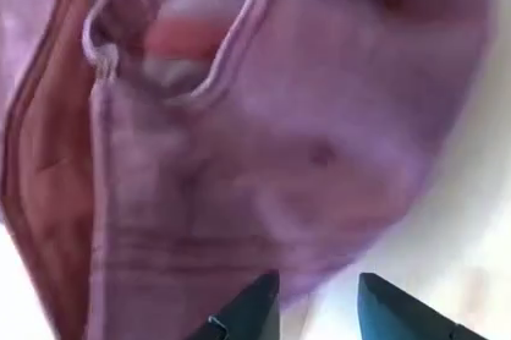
delta to the hat @ [203, 159] (gripper frame) (centimeters; positive means right and down and forward):
[-4.6, -2.5, 6.2]
fingertips to the little @ [252, 208] (centimeters; positive means right and down and forward):
[-2.6, -0.6, 5.6]
